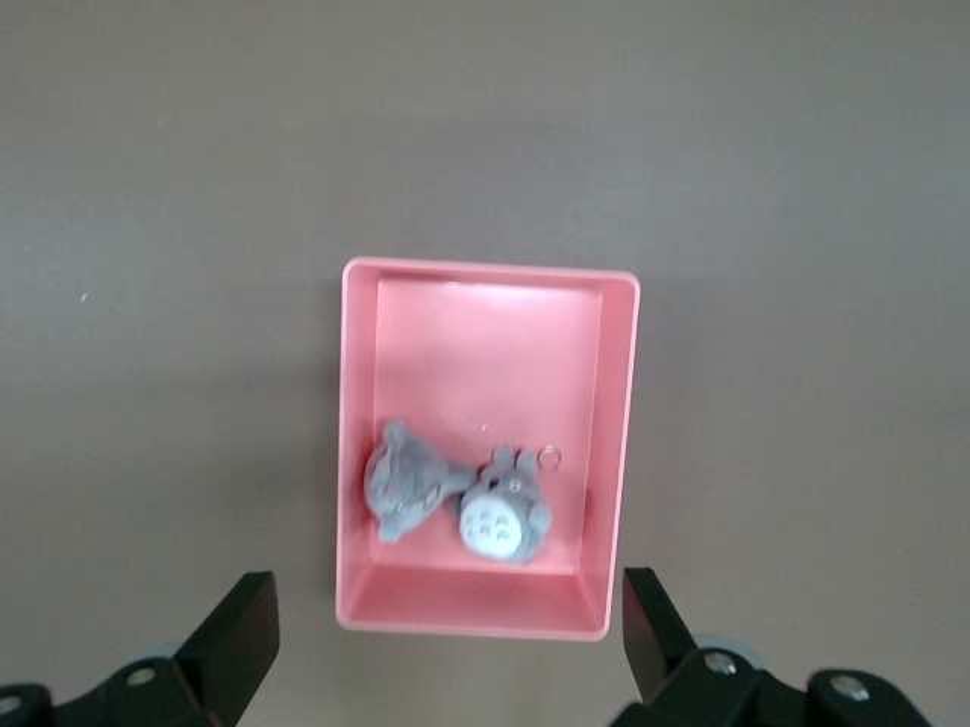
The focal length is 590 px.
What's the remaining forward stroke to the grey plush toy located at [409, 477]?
Approximately 35.4 cm
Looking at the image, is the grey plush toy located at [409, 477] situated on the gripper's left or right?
Left
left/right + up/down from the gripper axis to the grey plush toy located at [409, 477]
Left by 5.6 cm; down by 8.2 cm
